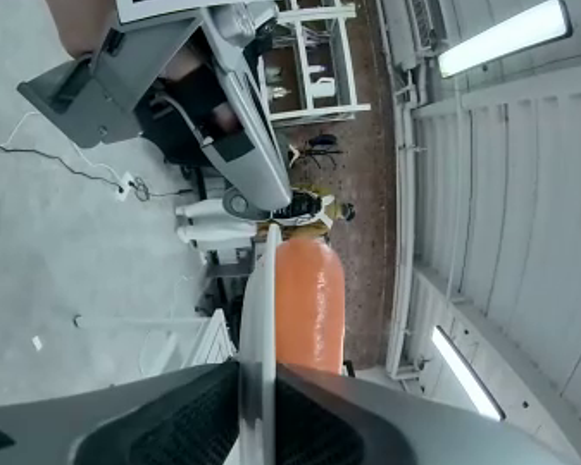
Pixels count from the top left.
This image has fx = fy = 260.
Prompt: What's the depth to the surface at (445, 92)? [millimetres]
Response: About 2415 mm from the camera.

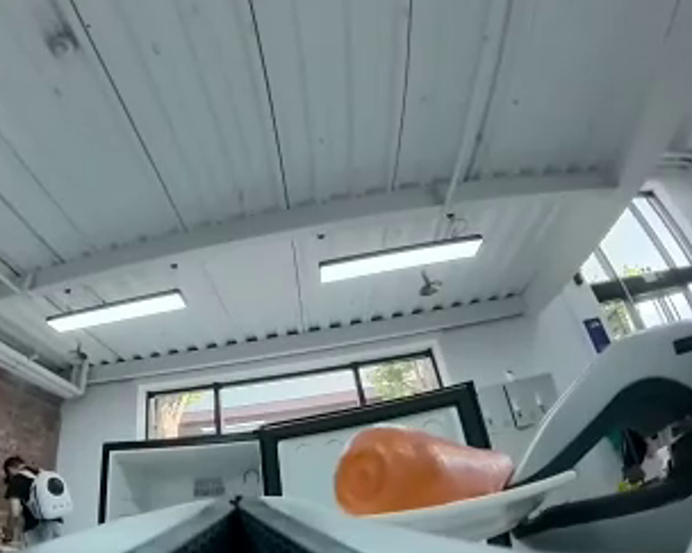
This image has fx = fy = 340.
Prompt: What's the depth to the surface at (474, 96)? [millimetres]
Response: About 1954 mm from the camera.

